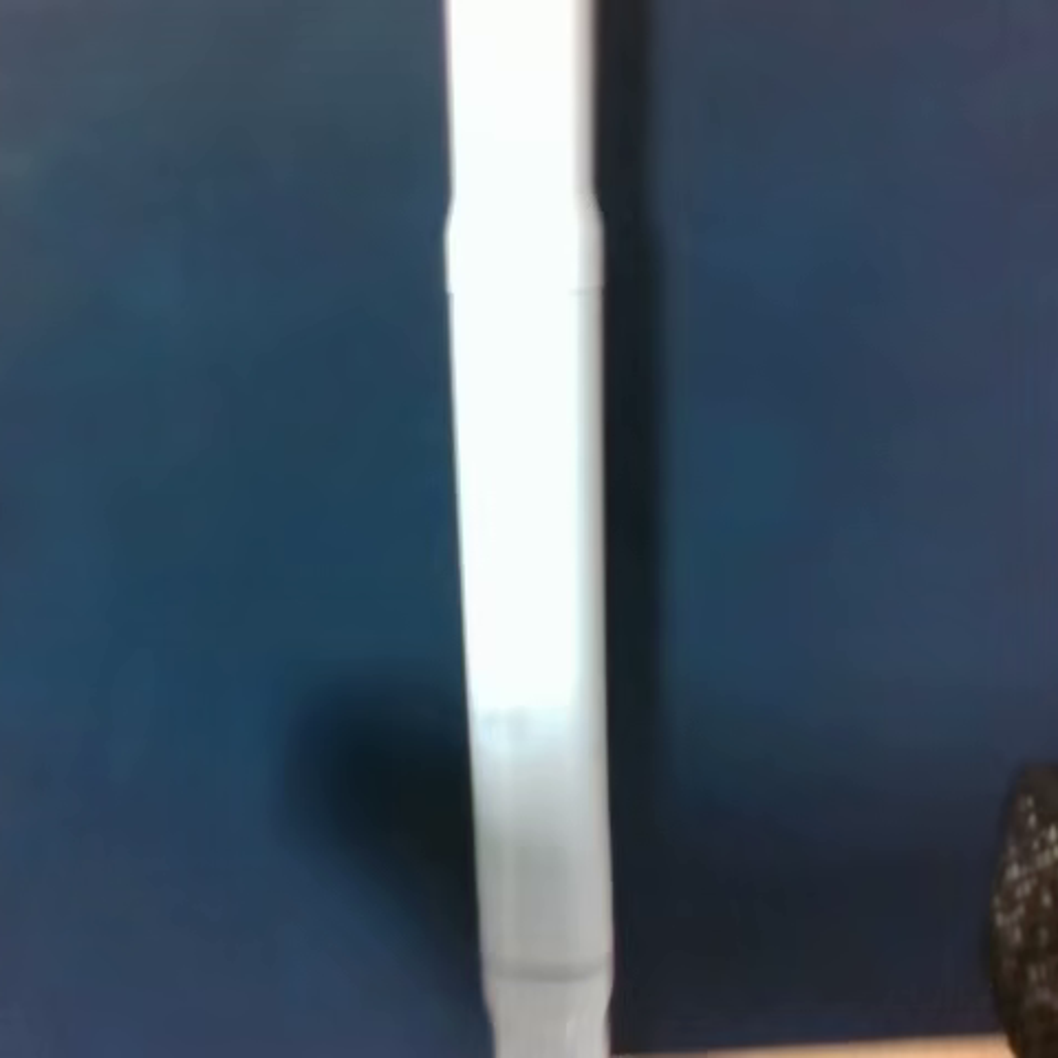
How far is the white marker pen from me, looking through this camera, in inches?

roughly 5.6 inches

